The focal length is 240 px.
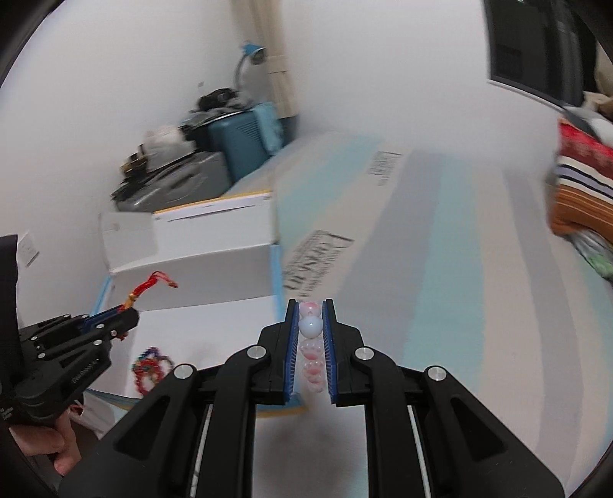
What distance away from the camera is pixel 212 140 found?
85.4 centimetres

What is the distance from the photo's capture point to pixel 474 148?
0.811 meters

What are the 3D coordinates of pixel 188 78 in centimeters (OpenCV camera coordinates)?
(-58.7, -80.6, 77.4)

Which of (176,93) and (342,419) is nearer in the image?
(342,419)

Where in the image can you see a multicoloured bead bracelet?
[151,370]

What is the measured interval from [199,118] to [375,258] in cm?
87.3

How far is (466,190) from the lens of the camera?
694 millimetres

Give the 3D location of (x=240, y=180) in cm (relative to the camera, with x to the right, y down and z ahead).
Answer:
(-30.6, -29.6, 93.7)

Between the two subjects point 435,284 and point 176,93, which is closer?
point 435,284

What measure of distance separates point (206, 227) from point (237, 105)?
66.7 centimetres

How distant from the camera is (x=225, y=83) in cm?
95.8

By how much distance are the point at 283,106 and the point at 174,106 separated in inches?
20.83

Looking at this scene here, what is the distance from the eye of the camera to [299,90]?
1025 millimetres

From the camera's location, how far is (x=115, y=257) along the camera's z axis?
1.146ft

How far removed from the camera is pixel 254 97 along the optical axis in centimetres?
103.8

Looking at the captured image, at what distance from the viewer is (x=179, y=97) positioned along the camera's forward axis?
78.4 centimetres

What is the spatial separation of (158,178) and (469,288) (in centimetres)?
98.4
